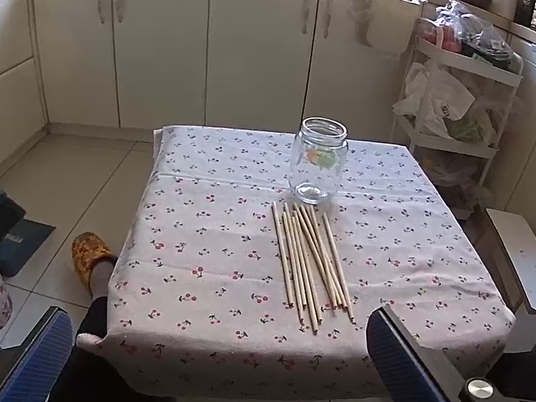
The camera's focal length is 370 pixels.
### Quick one: the jar narrower than 51 mm?
(A) Yes
(B) No
B

### In screen terms, is the white rolling rack @ (438, 58) up or down from the jar?
(A) up
(B) down
A

### Would a person carrying the jar over to the white rolling rack @ (438, 58) have to move it toward the right or the left side of the photo?
(A) left
(B) right
B

### Which way does the white rolling rack @ (438, 58) need to move relative to the camera to reach the jar, farther or closer?
(A) farther
(B) closer
B

